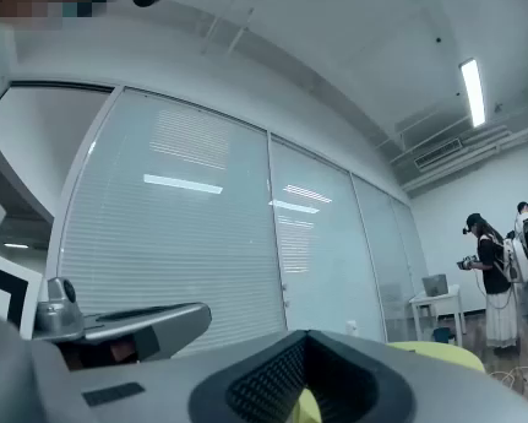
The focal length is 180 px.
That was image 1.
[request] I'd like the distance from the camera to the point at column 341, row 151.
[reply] ~1.97 m
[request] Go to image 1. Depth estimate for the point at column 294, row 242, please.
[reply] ~1.13 m
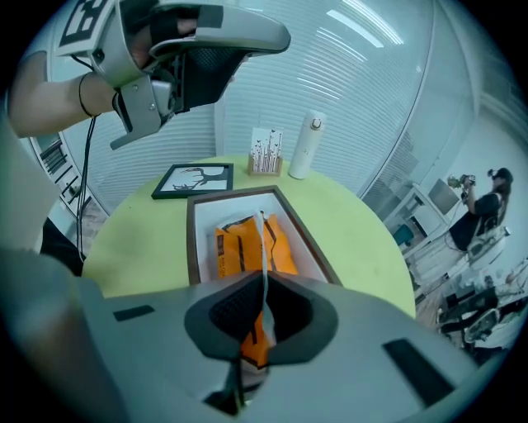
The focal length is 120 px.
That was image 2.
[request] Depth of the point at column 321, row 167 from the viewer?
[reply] ~0.63 m
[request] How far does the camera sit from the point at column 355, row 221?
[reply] ~0.29 m
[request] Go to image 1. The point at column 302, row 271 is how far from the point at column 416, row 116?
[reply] ~2.91 m
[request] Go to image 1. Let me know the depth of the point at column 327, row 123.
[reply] ~2.08 m
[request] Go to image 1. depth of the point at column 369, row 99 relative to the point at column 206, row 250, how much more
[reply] ~1.18 m
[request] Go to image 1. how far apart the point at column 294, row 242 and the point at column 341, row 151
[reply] ~1.40 m
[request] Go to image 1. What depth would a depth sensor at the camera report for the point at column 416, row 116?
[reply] ~2.08 m
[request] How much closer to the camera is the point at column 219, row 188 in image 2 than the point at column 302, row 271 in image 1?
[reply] 0.78 m
